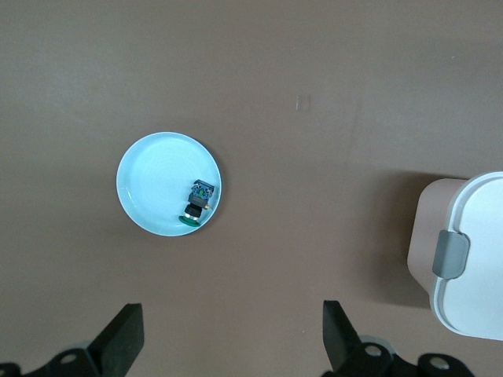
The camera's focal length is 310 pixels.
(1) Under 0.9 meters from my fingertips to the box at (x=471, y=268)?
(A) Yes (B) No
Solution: A
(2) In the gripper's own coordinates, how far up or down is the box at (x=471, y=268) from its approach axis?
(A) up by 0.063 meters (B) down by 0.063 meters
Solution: B
